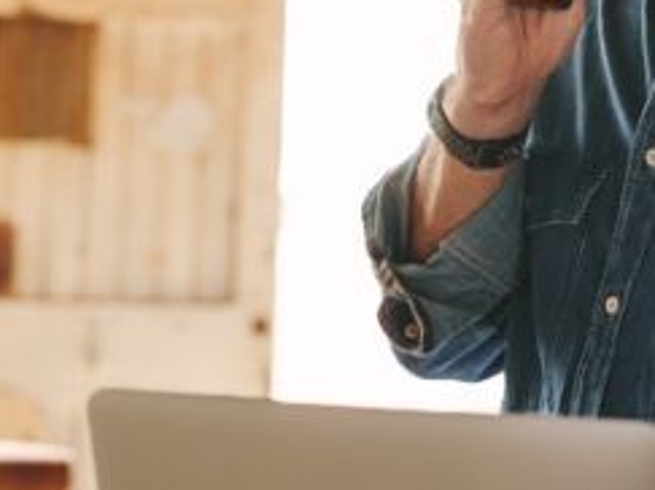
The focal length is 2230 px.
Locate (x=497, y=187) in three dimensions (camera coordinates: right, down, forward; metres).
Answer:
(0.15, -0.05, 1.92)

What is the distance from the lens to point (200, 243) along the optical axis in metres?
5.87

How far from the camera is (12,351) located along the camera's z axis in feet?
18.6

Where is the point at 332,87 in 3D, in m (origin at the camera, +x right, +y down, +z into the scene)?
(0.02, -0.44, 6.30)

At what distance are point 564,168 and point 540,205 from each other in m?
0.04

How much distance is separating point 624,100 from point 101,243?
3949 mm

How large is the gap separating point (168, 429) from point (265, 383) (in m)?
4.64

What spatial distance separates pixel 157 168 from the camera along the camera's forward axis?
5.82m

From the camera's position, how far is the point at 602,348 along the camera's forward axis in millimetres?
1808

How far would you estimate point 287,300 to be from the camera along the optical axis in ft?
21.0

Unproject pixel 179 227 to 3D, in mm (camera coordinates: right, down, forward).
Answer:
(-382, -46, 5842)

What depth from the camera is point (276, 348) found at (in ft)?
20.5

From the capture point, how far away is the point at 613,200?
6.11 ft

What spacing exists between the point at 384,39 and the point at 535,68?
4.56 meters

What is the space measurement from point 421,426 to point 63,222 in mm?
4455

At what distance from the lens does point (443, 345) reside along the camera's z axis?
2.00 meters

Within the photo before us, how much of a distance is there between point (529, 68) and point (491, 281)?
21 centimetres

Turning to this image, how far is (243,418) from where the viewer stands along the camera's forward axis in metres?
1.34
